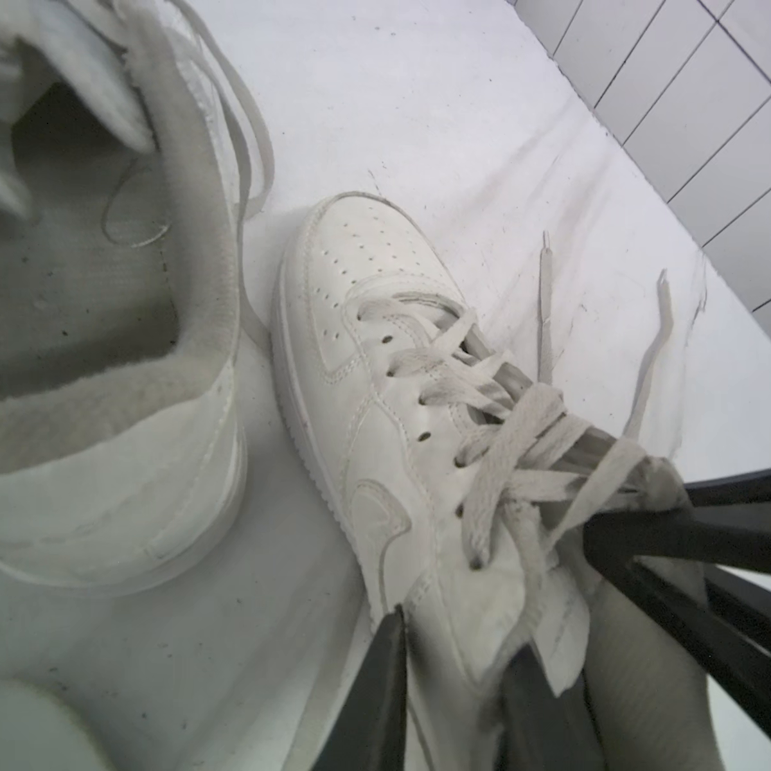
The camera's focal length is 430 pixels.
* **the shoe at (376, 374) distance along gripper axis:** 0.070 meters.
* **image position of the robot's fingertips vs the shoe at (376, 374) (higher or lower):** Lower.
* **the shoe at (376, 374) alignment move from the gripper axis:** Left 0.021 meters / up 0.025 meters.
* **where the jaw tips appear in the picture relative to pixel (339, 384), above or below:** Below.
